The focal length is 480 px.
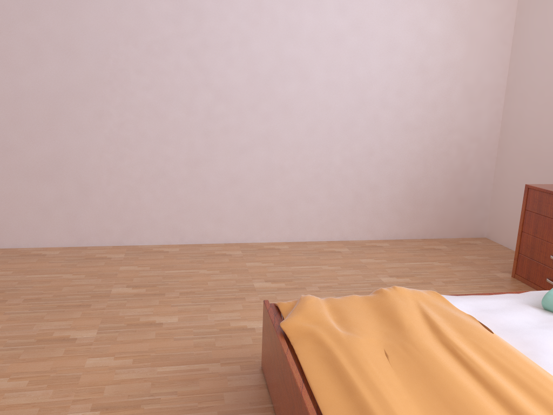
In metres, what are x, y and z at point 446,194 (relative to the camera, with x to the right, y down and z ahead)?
(1.40, -0.10, 3.93)

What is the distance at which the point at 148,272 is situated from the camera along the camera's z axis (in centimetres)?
301

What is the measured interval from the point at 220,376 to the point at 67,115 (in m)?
2.21

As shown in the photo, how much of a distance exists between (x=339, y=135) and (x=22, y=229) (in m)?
2.39

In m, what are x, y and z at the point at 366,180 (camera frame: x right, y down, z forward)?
(0.71, -0.21, 3.77)

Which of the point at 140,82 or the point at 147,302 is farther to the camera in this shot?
the point at 140,82

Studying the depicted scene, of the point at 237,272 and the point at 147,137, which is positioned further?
the point at 147,137

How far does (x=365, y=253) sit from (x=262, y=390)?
6.21ft

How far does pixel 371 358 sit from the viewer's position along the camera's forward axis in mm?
1454

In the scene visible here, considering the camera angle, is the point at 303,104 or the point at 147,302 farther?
the point at 303,104

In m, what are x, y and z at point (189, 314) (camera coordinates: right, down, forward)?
(-0.44, 0.55, 2.45)

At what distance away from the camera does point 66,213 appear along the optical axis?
339 cm

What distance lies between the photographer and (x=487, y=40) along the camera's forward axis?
370cm

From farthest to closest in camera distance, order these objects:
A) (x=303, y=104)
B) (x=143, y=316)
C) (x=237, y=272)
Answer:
(x=303, y=104)
(x=237, y=272)
(x=143, y=316)

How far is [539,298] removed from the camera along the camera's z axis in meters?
2.01

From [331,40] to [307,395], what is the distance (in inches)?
109

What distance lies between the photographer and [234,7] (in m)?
3.30

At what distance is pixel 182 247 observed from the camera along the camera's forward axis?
3.52 m

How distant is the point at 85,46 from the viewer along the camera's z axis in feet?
10.4

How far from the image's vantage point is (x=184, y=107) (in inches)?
133

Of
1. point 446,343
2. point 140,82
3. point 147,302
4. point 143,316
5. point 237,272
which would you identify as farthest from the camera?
point 140,82

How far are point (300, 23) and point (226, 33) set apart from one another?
0.53 m

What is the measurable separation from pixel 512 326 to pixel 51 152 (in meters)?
2.97
